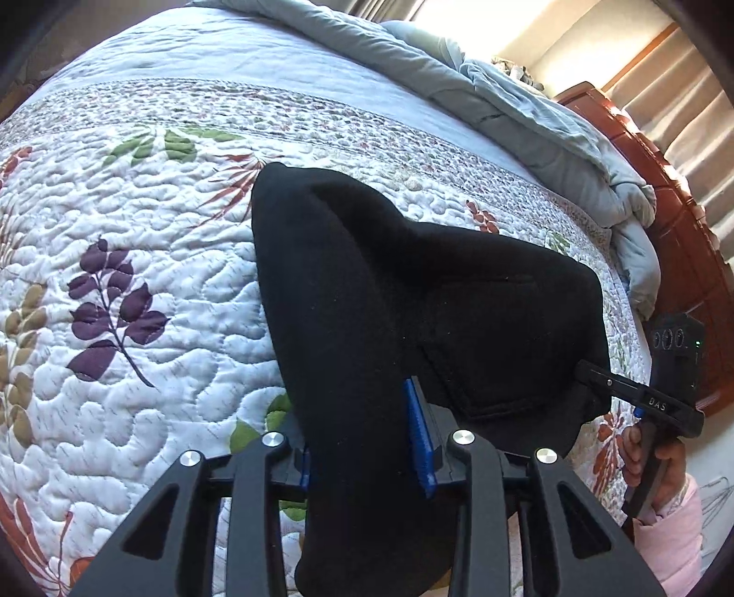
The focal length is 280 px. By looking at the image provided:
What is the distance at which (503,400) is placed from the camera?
145 millimetres

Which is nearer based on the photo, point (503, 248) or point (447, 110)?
point (503, 248)

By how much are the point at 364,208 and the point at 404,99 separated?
55.9 cm

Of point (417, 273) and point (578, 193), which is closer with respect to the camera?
point (417, 273)

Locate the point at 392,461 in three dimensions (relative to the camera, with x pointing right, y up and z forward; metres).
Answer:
(0.009, -0.056, 0.096)

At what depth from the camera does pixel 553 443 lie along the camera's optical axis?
140 millimetres

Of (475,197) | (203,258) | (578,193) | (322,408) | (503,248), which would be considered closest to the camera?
(322,408)

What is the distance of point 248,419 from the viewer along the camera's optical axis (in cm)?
12.2

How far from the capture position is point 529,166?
60.4cm

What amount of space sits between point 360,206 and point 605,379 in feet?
0.782

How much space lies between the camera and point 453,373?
0.141 m

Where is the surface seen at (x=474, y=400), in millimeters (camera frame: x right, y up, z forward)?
(58, -47, 139)

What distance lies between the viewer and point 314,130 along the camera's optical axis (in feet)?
0.919

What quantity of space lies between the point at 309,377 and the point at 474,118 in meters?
0.779

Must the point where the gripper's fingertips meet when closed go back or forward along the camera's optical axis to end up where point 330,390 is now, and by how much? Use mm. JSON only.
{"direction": "back", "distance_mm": 31}

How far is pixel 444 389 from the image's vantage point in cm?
13.9

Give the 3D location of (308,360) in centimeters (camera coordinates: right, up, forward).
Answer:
(-2.2, -1.8, 10.3)

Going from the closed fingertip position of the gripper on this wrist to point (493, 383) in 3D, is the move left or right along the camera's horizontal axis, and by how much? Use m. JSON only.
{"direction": "right", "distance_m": 0.072}

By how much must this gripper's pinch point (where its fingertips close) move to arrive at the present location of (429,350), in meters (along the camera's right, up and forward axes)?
(0.033, 0.015, 0.013)

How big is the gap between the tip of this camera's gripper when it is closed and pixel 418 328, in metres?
0.042

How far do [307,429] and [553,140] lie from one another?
0.833m

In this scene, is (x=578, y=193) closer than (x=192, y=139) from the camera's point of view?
No

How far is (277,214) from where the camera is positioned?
0.130 meters

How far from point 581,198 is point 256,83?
31.79 inches

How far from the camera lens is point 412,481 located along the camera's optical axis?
0.097m

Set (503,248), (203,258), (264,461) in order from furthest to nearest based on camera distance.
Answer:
1. (503,248)
2. (203,258)
3. (264,461)

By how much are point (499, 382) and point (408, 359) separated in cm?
5.9
